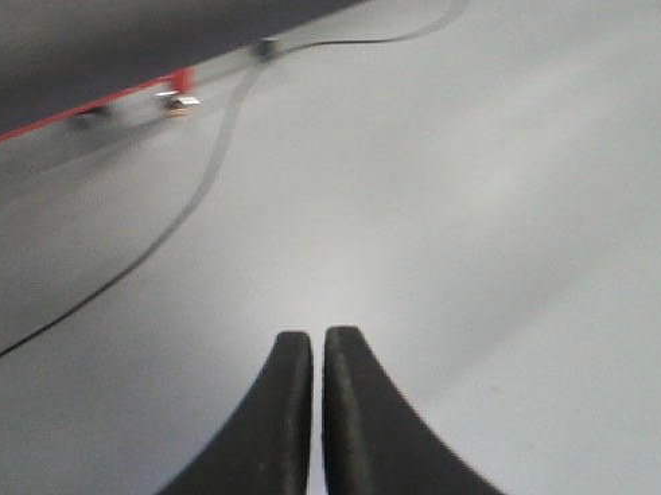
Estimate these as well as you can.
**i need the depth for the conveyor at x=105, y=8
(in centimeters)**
~50.3 cm

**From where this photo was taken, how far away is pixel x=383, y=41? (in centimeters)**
~182.1 cm

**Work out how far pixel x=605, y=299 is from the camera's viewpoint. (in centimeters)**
~141.6 cm

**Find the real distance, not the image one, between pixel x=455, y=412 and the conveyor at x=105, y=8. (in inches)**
~37.7 in

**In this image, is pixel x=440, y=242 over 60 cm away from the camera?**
yes

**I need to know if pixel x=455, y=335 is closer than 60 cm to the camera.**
no

